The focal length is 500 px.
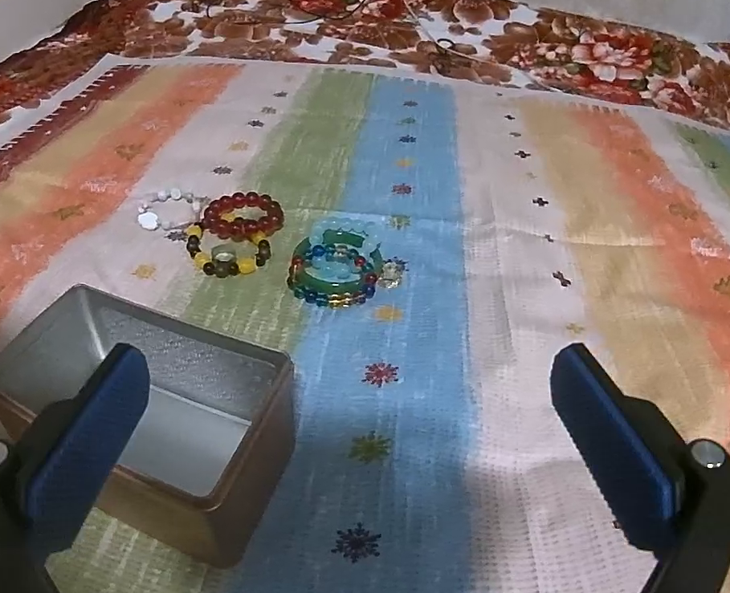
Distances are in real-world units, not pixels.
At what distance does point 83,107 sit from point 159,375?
556 millimetres

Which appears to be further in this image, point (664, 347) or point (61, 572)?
point (664, 347)

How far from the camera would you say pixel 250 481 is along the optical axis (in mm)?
203

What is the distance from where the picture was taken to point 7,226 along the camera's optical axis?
39.1 centimetres

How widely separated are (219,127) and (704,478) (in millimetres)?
611

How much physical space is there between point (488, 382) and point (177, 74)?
0.704 meters

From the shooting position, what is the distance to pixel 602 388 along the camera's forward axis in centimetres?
9.2

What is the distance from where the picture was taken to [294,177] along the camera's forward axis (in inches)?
19.50

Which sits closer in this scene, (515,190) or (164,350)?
(164,350)

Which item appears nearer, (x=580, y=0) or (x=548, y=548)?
(x=548, y=548)

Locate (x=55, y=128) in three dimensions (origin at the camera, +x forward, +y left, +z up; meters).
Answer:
(0.559, 0.434, 0.216)

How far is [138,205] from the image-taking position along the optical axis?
0.440 metres

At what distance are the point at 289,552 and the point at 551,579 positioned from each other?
129 mm

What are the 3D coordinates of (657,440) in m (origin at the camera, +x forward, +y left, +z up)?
(0.075, -0.052, -0.028)

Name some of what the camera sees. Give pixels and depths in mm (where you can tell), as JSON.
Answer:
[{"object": "open tin", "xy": [152, 420]}, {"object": "bracelets", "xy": [262, 241]}, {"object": "bed", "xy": [634, 208], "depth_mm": 481}]

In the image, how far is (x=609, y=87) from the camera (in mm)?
804

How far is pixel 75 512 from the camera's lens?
2.81 inches

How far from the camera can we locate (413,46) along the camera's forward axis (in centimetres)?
86.5
